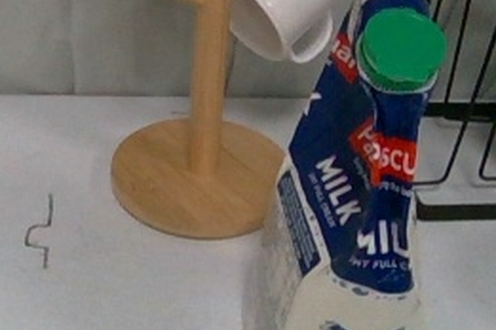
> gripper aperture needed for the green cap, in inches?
1.2 inches
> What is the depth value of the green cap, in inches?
11.2 inches
